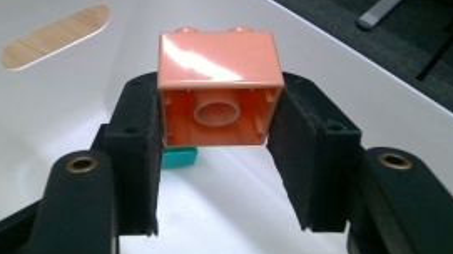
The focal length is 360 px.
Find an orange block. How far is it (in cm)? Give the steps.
Location: (219, 76)
Opposite edges: (157, 88), (283, 85)
Apparent size = sqrt((283 - 157)^2 + (88 - 85)^2) = 126 px
Actual size ≈ 3.1 cm
Depth = focal length * actual size / apparent size = 360 * 3.1 / 126 = 8.9 cm
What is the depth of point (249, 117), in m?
0.100
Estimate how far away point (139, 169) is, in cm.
7.1
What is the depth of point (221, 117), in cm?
9.9
